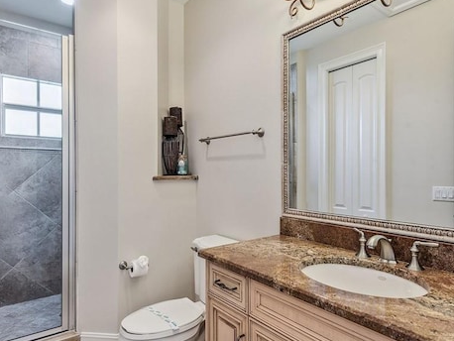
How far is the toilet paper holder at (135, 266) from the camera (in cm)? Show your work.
Edge pixels: (118, 268), (148, 259)
True size ≈ 20.6 cm
Apparent size = √((148 − 118)² + (268 − 259)²) = 31 px
Focal length ≈ 300 px
Distance = focal length × true size / apparent size = 300 × 20.6 / 31 = 199.4 cm
